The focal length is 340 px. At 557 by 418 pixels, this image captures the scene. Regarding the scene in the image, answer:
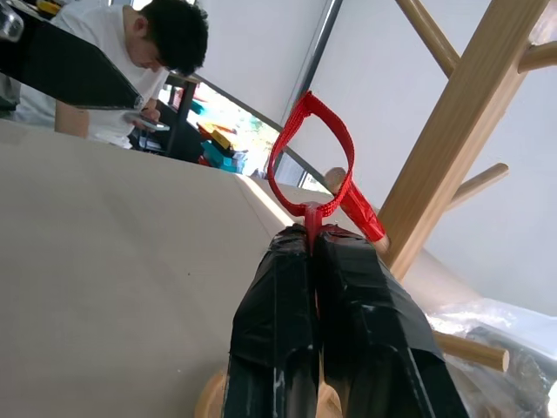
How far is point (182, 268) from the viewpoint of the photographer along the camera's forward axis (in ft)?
1.120

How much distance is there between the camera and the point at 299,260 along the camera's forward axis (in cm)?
7.1

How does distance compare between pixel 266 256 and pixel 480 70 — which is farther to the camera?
pixel 480 70

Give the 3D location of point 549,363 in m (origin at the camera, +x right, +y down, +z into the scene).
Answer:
(0.267, 0.150, 0.328)

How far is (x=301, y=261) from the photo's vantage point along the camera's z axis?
71 millimetres

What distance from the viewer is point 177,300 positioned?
0.304 metres

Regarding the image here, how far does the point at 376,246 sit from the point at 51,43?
16.2 cm

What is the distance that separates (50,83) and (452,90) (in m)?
0.178

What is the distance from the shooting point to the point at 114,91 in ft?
0.494

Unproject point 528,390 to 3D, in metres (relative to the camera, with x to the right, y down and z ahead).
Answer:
(0.251, 0.179, 0.333)

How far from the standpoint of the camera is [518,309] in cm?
39.0

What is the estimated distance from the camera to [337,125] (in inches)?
4.26

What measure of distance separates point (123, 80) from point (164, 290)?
20.8 centimetres

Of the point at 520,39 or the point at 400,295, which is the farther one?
the point at 520,39

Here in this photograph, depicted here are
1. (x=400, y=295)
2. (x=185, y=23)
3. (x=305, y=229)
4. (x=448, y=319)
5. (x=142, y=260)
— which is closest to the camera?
(x=400, y=295)

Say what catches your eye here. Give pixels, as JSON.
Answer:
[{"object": "seated person", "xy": [148, 60]}]

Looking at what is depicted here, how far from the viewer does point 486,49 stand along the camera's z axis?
0.148 meters

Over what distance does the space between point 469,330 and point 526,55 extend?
1.120 feet
